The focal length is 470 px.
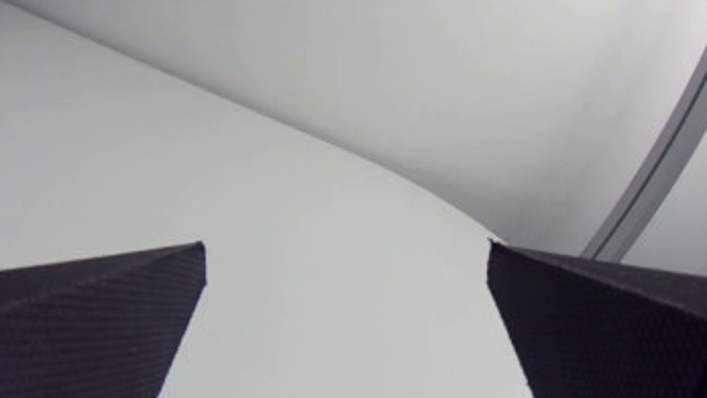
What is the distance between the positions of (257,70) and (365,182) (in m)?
0.281

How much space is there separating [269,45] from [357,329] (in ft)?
1.733

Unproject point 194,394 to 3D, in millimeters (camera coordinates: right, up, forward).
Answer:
(-123, -157, 328)

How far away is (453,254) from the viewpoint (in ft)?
2.292

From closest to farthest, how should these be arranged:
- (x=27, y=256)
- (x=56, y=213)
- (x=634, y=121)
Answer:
(x=27, y=256)
(x=56, y=213)
(x=634, y=121)

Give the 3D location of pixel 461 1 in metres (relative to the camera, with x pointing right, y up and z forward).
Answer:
(0.188, 0.335, 0.731)

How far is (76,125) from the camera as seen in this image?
530mm

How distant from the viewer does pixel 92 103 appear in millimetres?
593

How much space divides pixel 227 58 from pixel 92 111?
0.956ft

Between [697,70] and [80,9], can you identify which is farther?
[80,9]

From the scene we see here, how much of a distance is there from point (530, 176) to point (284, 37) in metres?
0.553

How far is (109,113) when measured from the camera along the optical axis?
1.950ft

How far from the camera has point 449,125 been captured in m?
0.848

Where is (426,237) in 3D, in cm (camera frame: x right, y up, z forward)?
(11.2, -6.1, 70.6)

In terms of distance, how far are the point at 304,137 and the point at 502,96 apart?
372mm

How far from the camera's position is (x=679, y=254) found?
3.240ft

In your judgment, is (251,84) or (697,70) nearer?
(697,70)

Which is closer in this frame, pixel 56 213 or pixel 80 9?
pixel 56 213

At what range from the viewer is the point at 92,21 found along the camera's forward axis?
0.753 m

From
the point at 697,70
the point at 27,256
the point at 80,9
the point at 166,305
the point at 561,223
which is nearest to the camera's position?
the point at 166,305

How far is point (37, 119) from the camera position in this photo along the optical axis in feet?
1.628

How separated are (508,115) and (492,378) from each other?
518mm

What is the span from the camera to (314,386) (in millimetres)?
388
